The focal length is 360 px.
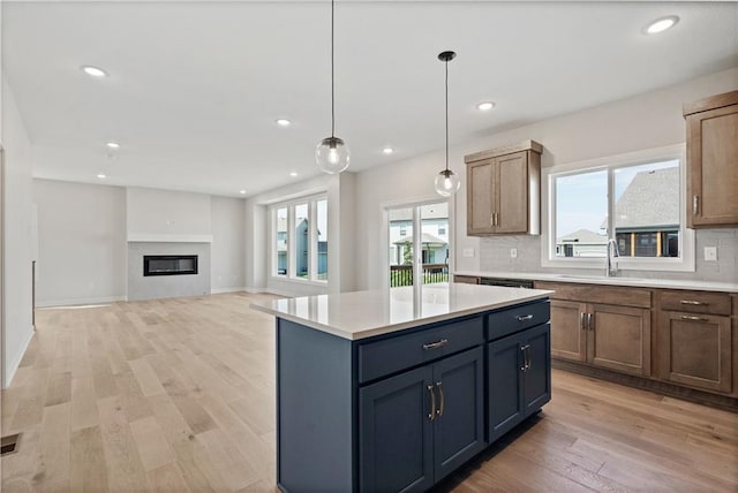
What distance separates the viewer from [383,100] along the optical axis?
3637 millimetres

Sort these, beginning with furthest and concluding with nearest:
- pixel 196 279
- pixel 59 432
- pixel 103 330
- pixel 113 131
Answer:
1. pixel 196 279
2. pixel 103 330
3. pixel 113 131
4. pixel 59 432

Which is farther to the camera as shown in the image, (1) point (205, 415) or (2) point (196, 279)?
(2) point (196, 279)

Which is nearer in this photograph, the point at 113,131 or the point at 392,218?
the point at 113,131

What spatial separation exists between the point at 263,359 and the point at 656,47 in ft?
14.4

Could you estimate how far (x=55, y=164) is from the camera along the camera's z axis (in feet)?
20.2

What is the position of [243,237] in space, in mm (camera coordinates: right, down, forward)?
(-3617, -250, 10336)

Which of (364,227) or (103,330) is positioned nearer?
(103,330)

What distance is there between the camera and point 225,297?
28.5 ft

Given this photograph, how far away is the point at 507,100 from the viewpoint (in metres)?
3.61

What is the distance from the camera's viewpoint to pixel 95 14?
7.52 feet

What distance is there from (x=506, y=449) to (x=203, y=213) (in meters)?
9.15

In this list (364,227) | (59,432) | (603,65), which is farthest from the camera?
(364,227)

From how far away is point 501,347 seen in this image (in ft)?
6.77

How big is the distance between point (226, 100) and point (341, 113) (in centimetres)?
119

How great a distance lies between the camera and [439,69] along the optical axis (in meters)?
3.00

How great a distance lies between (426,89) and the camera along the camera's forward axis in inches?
133

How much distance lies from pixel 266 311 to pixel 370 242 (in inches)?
191

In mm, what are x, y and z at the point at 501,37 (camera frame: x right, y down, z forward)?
(939, -1489, 2543)

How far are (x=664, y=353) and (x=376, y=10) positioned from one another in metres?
3.35

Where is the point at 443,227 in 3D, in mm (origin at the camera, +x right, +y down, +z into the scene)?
(1168, -299, 5613)

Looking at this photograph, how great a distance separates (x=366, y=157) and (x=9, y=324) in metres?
4.67

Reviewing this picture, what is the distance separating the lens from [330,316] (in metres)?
1.62
